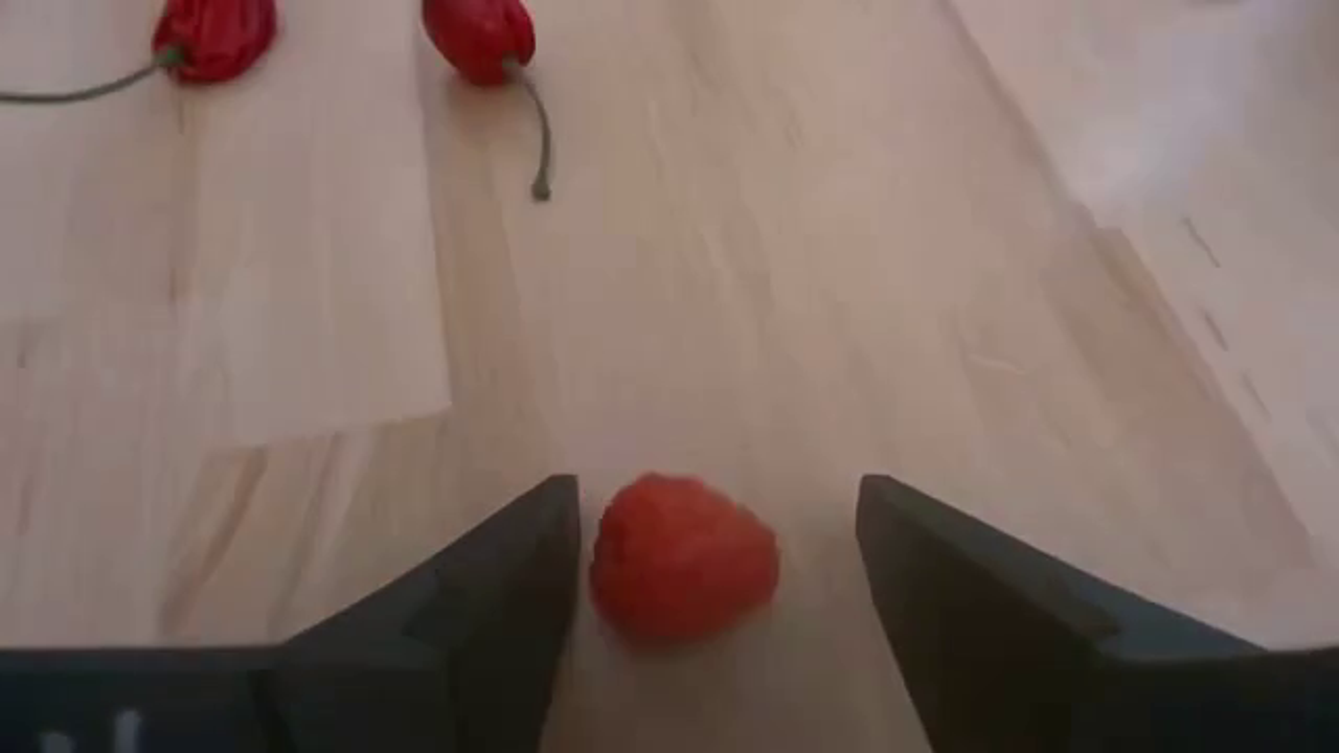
### Camera distance of the small red berry in m?
approx. 0.097 m

### What's the grasp width for the small red berry in m?
approx. 0.028 m

